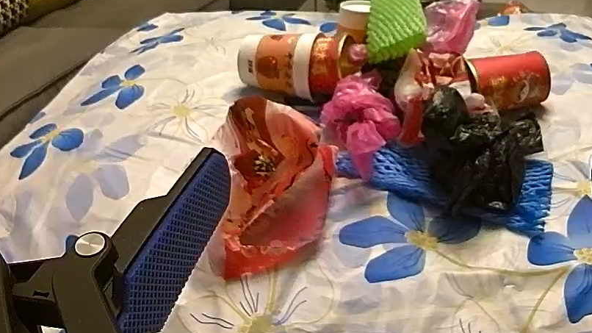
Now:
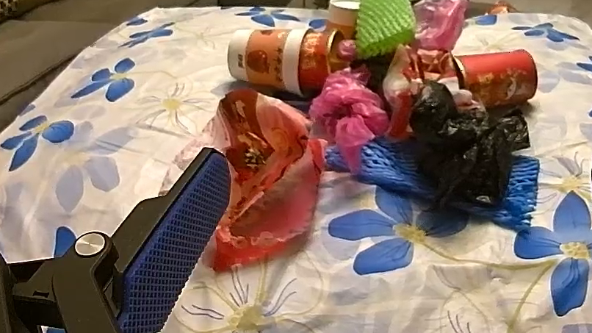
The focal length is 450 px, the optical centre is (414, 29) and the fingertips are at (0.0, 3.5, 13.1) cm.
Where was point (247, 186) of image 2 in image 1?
[257, 194]
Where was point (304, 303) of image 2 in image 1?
[314, 312]
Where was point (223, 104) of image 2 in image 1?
[233, 111]
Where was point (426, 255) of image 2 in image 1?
[438, 262]
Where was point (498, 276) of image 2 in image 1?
[511, 283]
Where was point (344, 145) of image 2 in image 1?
[355, 152]
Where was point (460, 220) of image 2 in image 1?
[473, 226]
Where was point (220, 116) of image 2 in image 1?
[230, 124]
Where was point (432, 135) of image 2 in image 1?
[443, 141]
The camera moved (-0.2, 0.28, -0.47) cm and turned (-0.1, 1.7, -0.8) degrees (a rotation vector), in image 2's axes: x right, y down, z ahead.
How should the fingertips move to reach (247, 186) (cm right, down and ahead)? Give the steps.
Match in image 1: (257, 194)
Lens distortion: too large to triangulate
Depth ≈ 27.2 cm
Right of the camera ≈ -11.2 cm
Down from the camera ≈ 10.4 cm
Offset = (right, down, depth) - fingertips = (-11.2, 10.4, 27.2) - (0.0, 3.5, 13.1) = (-11.2, 6.9, 14.1) cm
Between the fingers? no
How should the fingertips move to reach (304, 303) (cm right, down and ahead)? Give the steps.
Match in image 1: (314, 312)
Lens distortion: too large to triangulate
Depth ≈ 22.2 cm
Right of the camera ≈ -6.5 cm
Down from the camera ≈ 16.0 cm
Offset = (right, down, depth) - fingertips = (-6.5, 16.0, 22.2) - (0.0, 3.5, 13.1) = (-6.5, 12.5, 9.1) cm
Between the fingers? no
